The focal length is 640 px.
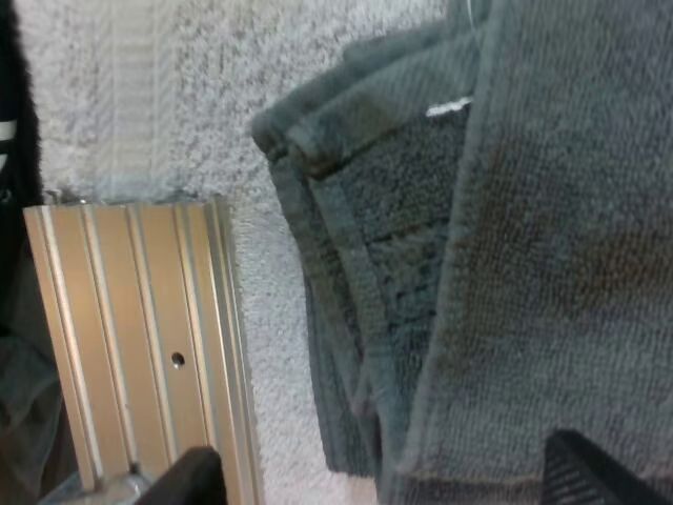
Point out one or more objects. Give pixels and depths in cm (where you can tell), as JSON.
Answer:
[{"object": "ribbed aluminium rail", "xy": [138, 348]}, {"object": "white mat", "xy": [138, 95], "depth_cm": 18.3}, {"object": "small white tag", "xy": [451, 105]}, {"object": "folded towel", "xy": [526, 264], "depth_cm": 16.4}]

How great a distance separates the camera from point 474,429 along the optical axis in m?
0.178

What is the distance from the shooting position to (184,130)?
184 millimetres

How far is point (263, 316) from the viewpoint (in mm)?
202

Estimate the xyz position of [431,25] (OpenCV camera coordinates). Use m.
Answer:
(0.020, -0.058, 0.158)

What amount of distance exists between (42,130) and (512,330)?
148 mm

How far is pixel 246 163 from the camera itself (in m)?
0.183

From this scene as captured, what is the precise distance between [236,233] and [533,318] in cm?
8.9

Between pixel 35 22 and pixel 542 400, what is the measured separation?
0.174 metres

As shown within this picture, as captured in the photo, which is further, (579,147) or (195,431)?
(195,431)

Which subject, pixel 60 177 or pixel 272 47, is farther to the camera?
pixel 60 177

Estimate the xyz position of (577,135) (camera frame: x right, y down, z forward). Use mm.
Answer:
(53, -30, 151)

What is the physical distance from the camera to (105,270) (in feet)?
0.673

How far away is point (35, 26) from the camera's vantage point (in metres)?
0.180

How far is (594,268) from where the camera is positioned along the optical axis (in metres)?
0.162

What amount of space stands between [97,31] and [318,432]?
0.139 meters

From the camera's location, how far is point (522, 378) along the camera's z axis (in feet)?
0.571
